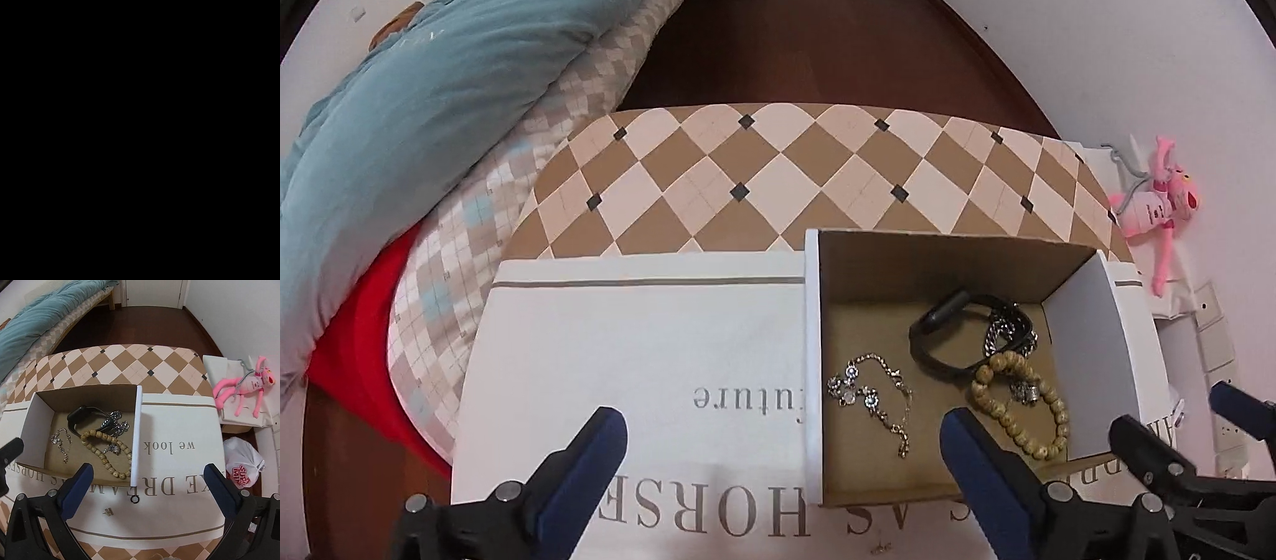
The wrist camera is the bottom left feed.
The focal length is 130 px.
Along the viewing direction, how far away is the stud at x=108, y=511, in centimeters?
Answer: 16.0 centimeters.
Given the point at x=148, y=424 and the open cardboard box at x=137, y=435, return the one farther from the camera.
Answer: The point at x=148, y=424.
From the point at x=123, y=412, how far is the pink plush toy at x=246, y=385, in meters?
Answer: 0.642 meters.
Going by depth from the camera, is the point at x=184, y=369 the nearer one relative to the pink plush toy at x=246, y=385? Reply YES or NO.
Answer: YES.
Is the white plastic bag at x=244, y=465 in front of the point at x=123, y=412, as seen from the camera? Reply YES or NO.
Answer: NO.
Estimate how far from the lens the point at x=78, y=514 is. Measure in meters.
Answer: 0.155 meters.
